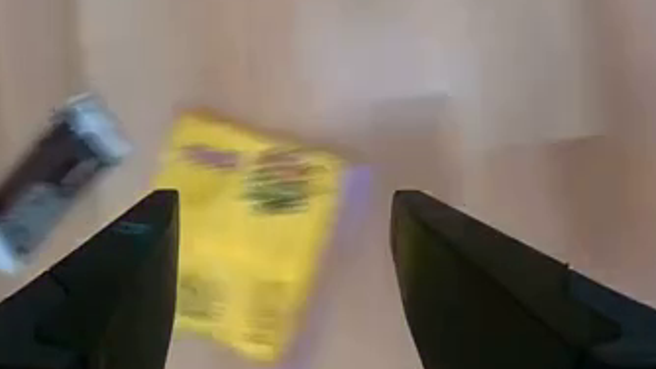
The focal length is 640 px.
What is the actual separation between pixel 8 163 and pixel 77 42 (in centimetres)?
6.0

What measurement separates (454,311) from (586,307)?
0.78 inches

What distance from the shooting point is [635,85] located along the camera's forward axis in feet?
0.69

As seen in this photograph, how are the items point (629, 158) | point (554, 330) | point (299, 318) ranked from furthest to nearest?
point (299, 318) → point (629, 158) → point (554, 330)

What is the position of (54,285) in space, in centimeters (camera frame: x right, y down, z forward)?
(-3.0, 1.1, 6.9)

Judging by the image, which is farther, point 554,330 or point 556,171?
point 556,171

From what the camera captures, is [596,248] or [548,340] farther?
[596,248]

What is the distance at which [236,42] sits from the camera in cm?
23.0

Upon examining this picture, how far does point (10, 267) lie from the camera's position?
0.837ft

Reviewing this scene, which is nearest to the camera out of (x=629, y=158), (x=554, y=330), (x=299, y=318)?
(x=554, y=330)

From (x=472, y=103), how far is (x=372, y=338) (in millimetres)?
88

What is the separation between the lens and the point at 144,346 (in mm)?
81

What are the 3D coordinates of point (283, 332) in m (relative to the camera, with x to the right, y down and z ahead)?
(-0.017, 0.052, 0.233)

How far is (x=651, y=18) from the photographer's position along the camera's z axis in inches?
8.10

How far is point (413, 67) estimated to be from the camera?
22.0 cm

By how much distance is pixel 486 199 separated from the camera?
22.1cm

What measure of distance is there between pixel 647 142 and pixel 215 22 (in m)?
0.15

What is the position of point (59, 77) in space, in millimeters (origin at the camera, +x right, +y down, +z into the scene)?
(-108, -43, 244)

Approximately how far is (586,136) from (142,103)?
0.15 meters

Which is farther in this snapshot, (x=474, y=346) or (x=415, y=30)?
(x=415, y=30)

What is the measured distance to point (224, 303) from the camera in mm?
235

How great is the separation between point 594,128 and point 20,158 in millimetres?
214

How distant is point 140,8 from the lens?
0.23 metres
